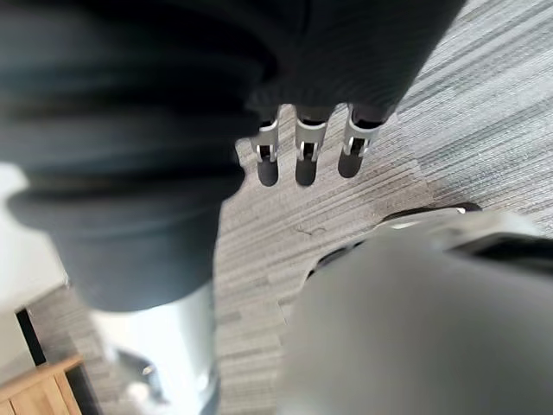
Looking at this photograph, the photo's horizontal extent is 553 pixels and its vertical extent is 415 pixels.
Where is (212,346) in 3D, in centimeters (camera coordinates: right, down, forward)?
(-1.9, 4.2, 8.6)

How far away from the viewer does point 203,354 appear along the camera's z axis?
81 mm

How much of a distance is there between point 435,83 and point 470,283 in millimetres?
514

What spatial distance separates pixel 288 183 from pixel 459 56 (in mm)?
411

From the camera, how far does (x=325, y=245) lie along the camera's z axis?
0.637 meters

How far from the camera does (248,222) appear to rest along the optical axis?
28.49 inches

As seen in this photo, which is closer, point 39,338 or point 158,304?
point 158,304

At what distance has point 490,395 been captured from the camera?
9.1 centimetres

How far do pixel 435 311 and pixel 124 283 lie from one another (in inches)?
5.17

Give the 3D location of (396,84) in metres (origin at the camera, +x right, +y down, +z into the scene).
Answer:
(0.037, -0.039, 0.076)

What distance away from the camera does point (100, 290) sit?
0.206 ft

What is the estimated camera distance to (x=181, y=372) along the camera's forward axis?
3.03 inches

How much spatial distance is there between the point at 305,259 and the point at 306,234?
65 millimetres

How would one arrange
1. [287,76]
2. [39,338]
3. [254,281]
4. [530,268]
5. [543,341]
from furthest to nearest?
[39,338] > [254,281] > [530,268] > [543,341] > [287,76]

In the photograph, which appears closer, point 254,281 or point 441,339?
point 441,339

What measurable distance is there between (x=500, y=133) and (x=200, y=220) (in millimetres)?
610

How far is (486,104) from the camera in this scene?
467 millimetres

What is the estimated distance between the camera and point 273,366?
74.9cm

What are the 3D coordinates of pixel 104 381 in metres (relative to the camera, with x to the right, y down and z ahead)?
(-0.685, 0.678, 1.071)

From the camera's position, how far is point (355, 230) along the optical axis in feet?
1.970

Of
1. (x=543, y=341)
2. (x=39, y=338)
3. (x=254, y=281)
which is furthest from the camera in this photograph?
(x=39, y=338)

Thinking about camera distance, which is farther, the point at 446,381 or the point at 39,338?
the point at 39,338

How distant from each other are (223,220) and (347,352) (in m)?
0.663
